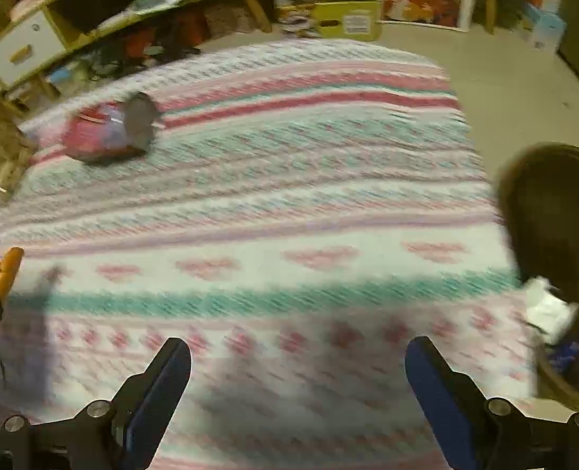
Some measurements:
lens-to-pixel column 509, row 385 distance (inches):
5.5
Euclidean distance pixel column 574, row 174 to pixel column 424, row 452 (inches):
12.2
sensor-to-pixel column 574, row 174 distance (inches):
9.5
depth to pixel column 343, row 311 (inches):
6.7
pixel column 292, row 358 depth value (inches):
6.4
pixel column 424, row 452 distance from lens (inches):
5.1
